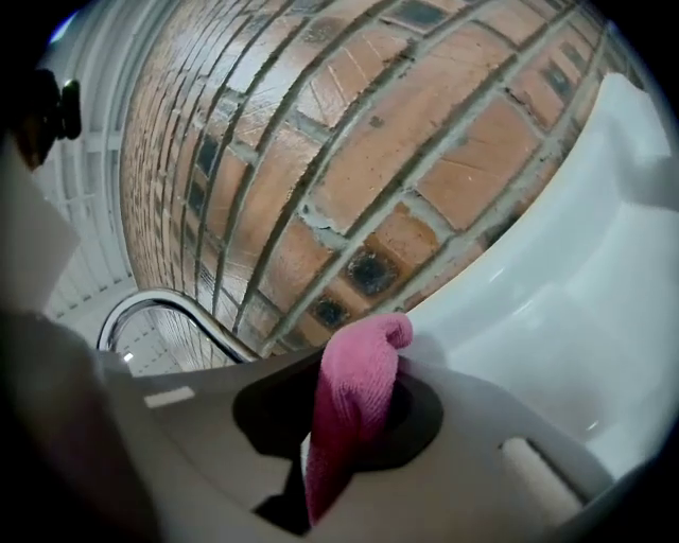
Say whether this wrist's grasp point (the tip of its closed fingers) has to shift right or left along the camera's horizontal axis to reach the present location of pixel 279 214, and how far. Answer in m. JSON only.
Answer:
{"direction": "left", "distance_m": 0.050}

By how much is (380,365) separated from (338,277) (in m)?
0.085

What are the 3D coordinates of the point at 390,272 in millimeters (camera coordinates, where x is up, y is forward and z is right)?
(-2, 127, 41)

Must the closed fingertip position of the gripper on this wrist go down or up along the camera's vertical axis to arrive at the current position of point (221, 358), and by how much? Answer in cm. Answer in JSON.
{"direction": "down", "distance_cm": 22.7}

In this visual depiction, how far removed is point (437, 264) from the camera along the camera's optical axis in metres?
0.113

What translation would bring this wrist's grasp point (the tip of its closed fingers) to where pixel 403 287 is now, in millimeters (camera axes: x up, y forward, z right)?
(37, 22, 59)

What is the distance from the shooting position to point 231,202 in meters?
0.154

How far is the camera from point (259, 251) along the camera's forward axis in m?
0.166

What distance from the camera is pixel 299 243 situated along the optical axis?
0.145 meters

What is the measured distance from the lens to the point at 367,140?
0.096m

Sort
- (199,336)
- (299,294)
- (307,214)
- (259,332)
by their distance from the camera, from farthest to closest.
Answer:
(199,336) > (259,332) > (299,294) > (307,214)

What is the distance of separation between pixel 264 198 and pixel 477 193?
17.7 centimetres

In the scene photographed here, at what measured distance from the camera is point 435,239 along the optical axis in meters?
0.107

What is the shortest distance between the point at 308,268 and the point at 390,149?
0.121 metres

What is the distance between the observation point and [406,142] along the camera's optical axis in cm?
8.8

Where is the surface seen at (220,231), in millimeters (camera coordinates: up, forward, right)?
(49, 178, -157)

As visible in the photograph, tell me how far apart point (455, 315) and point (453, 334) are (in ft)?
0.049

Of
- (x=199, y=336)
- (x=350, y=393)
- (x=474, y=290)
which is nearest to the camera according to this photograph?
(x=350, y=393)

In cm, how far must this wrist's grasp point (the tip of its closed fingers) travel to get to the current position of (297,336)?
11.1

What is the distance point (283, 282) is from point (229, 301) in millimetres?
137

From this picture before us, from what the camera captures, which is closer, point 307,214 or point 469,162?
point 469,162

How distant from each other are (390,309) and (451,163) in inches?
4.88

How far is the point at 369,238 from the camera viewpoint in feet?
0.403

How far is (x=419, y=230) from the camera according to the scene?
0.109 metres

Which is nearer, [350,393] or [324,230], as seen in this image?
[350,393]

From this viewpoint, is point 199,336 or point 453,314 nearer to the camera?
point 453,314

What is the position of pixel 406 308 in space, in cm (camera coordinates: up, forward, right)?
(-3.4, 13.4, 5.8)
